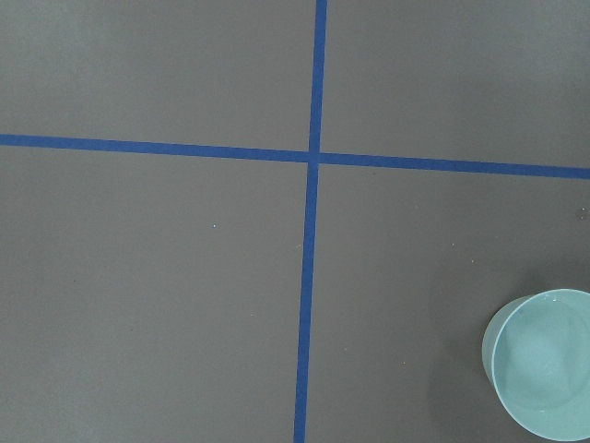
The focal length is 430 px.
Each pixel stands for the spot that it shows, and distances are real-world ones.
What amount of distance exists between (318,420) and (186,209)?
0.740ft

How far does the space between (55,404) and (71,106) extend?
0.273m

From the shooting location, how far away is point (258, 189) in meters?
0.394

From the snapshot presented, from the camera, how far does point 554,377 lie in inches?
15.20

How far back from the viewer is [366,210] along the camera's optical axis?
0.393m

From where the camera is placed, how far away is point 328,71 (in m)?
0.397

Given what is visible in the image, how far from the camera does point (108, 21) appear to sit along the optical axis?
15.66 inches

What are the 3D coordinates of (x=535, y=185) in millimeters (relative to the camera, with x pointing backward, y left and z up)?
(-395, -222, 35)

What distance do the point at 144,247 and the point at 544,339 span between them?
37.4 centimetres

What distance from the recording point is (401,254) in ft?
1.288

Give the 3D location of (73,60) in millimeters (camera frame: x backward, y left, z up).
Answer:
(-397, 206, 151)

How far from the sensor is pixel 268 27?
0.398 meters

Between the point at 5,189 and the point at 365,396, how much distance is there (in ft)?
1.247

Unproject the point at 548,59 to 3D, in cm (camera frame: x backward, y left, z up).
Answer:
(-39.9, -23.8, 15.3)

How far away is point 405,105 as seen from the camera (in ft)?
1.301

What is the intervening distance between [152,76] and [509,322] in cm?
39.8

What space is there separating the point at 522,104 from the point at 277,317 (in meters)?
0.300

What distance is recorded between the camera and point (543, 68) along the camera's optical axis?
39.8 centimetres
